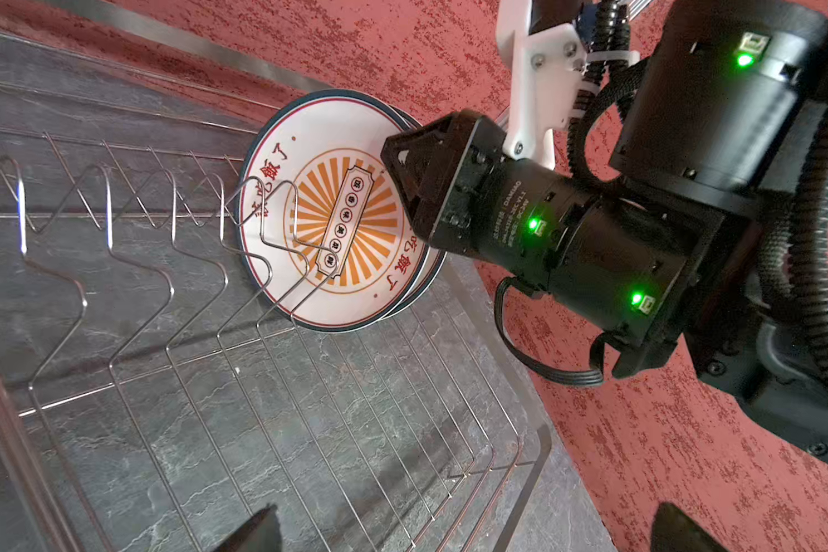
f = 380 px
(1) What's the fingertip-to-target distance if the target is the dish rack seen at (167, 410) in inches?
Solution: Approximately 9.7 in
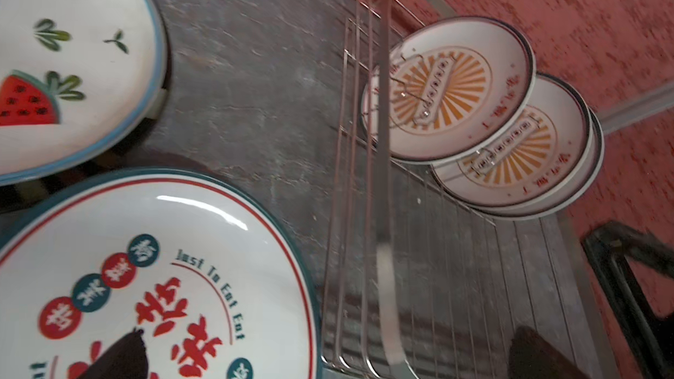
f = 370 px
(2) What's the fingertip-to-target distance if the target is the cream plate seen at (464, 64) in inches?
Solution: Approximately 13.7 in
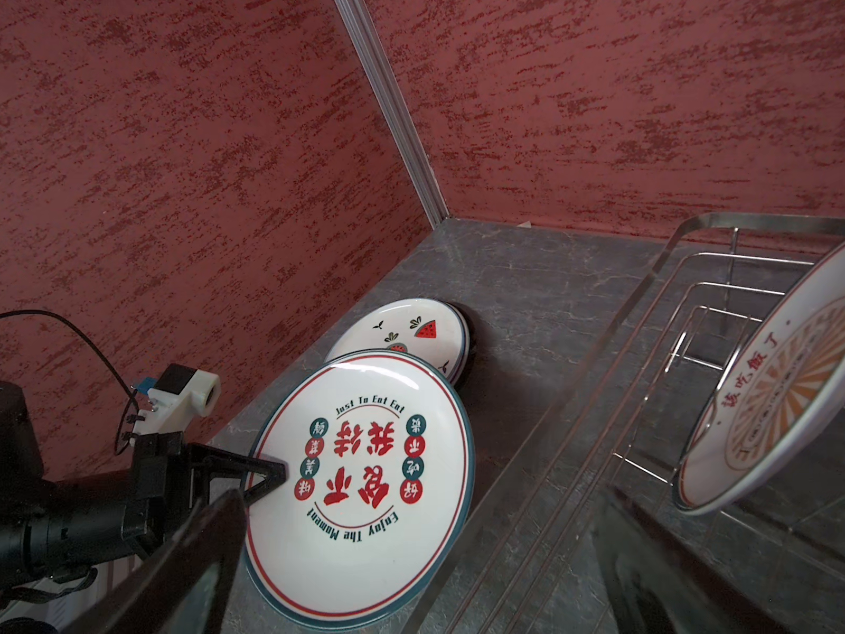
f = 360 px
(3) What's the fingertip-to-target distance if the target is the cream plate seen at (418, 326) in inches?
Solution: Approximately 16.3 in
